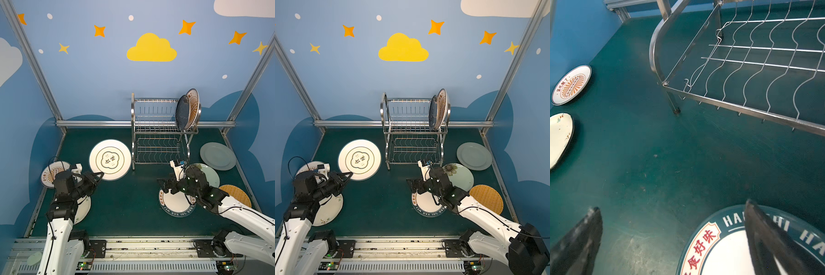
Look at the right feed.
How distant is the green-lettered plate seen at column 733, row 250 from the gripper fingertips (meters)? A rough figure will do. About 0.16 m from the green-lettered plate seen at column 733, row 250.
